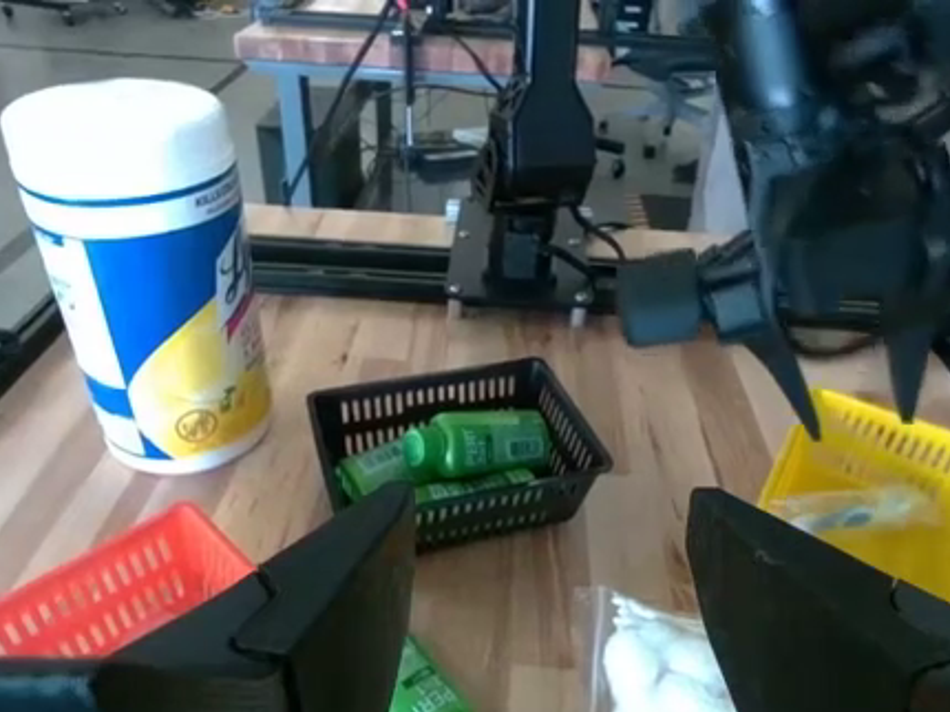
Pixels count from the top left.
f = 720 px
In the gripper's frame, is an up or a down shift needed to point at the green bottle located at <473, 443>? Down.
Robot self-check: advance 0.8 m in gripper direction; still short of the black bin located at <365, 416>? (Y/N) N.
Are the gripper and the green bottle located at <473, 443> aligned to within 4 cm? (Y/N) N.
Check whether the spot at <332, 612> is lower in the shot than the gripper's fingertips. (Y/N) Y.
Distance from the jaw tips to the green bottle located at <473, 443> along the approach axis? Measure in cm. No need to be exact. 29 cm.
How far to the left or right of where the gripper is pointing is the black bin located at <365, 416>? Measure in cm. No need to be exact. Left: 9 cm.
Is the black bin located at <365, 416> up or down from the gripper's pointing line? Down.
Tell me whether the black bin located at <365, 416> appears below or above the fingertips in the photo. Above.
